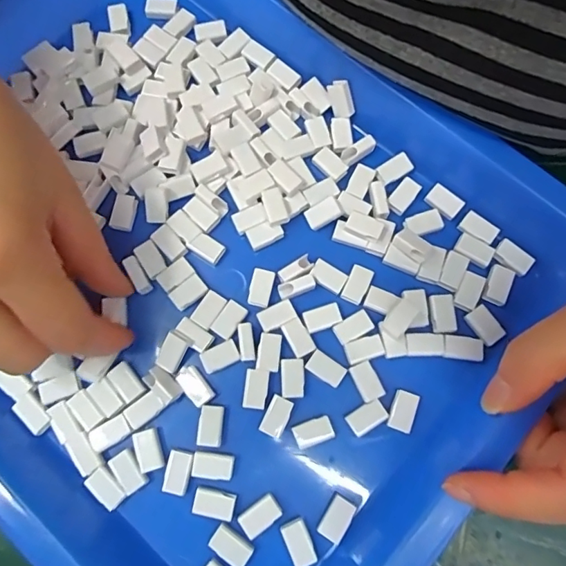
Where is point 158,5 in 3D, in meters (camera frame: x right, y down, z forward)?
(-0.071, -0.158, 0.267)

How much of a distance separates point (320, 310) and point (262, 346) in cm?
3.2

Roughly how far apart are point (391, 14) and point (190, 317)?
0.509 ft

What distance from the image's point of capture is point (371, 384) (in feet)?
0.734

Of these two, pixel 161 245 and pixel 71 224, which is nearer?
pixel 71 224

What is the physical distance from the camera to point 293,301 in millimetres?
232

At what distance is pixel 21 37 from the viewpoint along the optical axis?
10.07 inches

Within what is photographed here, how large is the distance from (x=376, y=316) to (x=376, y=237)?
3.8 cm

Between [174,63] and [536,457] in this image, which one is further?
[174,63]

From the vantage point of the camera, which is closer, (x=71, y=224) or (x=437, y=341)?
(x=71, y=224)

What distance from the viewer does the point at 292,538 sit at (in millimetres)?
208

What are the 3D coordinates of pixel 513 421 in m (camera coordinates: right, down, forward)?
(0.093, 0.056, 0.198)

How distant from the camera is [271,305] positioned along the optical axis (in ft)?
0.764

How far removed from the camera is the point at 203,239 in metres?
0.237

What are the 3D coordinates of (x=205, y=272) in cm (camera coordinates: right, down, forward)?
(-3.8, -0.5, 23.7)

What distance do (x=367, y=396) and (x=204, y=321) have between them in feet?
0.274

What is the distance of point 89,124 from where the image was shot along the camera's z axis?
0.251m

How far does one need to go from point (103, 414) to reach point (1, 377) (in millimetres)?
51

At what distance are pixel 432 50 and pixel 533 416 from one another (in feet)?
0.500

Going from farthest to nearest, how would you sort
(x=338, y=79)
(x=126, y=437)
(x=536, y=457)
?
1. (x=338, y=79)
2. (x=126, y=437)
3. (x=536, y=457)

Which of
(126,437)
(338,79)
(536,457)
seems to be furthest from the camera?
(338,79)

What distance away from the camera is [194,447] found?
0.218m

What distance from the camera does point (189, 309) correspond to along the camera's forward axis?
23.3 centimetres
